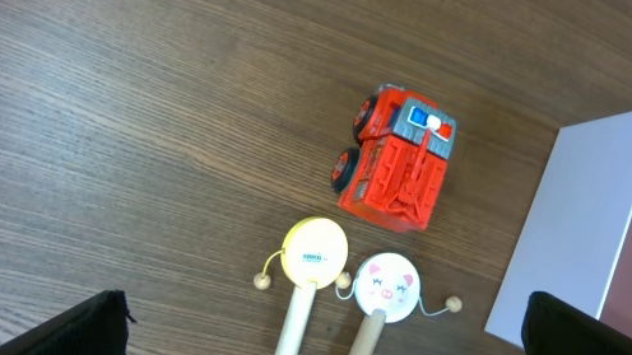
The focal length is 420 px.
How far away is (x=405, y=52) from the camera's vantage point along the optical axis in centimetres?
33.1

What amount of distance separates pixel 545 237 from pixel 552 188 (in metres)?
0.046

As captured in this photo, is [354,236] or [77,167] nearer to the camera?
[77,167]

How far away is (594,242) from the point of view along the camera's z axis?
0.266m

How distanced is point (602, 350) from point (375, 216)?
0.199m

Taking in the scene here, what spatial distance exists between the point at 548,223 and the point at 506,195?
4.0 centimetres

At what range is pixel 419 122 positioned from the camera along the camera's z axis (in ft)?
0.821

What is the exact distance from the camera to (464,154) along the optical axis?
33.6cm

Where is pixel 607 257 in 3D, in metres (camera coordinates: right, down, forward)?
(0.182, 0.050, 0.252)

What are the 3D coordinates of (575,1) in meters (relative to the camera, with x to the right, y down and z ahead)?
(0.247, -0.168, 0.379)

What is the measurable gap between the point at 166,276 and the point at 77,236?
2.39 inches

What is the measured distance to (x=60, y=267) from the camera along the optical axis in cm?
26.2

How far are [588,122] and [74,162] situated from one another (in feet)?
1.263

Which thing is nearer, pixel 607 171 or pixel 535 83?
pixel 607 171

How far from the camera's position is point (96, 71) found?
276 mm

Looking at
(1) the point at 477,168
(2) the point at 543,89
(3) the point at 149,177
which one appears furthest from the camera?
(2) the point at 543,89

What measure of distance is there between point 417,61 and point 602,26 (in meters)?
0.207

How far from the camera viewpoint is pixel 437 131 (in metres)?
0.252

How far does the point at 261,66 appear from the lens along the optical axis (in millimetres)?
303

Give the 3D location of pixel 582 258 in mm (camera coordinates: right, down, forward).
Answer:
(177, 54, 268)

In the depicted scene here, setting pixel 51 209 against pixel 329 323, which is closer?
pixel 51 209

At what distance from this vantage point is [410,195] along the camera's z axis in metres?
0.246

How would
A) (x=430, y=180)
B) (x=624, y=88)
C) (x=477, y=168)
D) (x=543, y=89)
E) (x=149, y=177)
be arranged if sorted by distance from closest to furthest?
(x=430, y=180), (x=149, y=177), (x=477, y=168), (x=543, y=89), (x=624, y=88)
